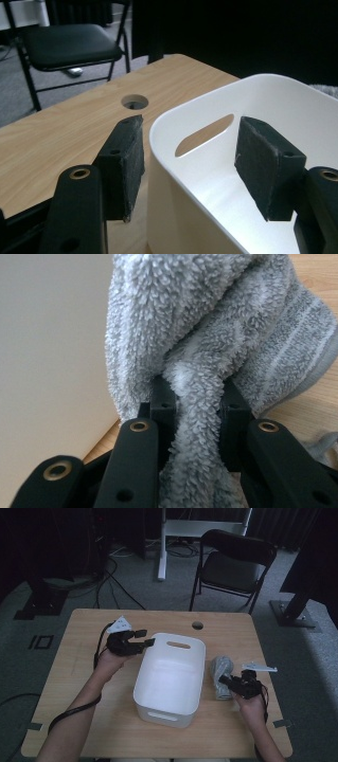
In the comparison between the spot at pixel 191,444 and the spot at pixel 335,455, the closer to the camera is the spot at pixel 191,444.
The z-distance from the camera to the towel at pixel 208,344 is 3 inches.
The spot at pixel 144,429 appears at a camera distance of 3 inches.
From the viewpoint of this photo, the spot at pixel 153,392 is 3 inches away.
